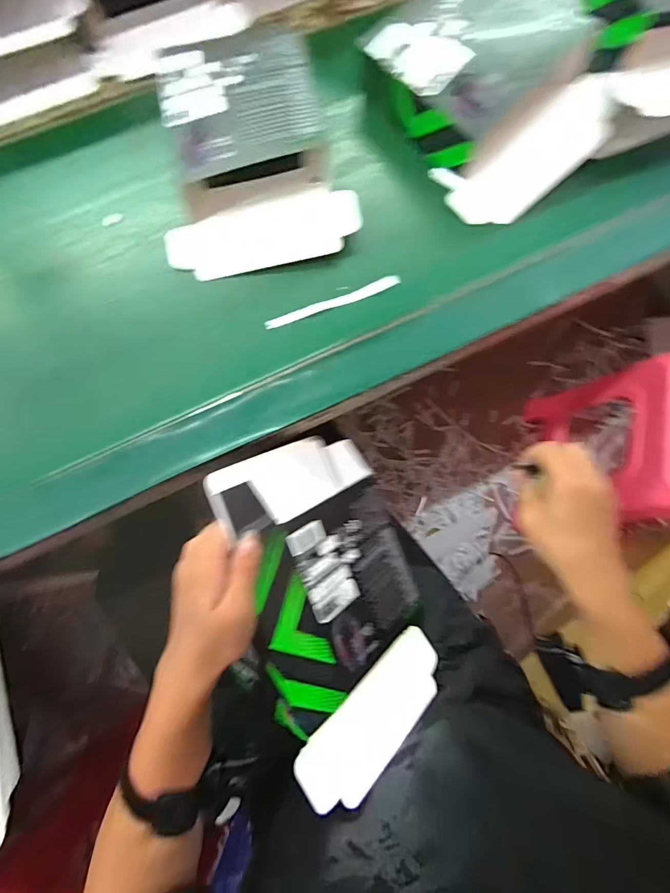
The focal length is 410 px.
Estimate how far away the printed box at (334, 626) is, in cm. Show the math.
Endpoints: (236, 462), (360, 804)
Real size ≈ 38.3 cm
Size in the image = √((360 - 236)² + (804 - 462)²) = 364 px
Distance = focal length × real size / size in the image = 410 × 38.3 / 364 = 43.1 cm
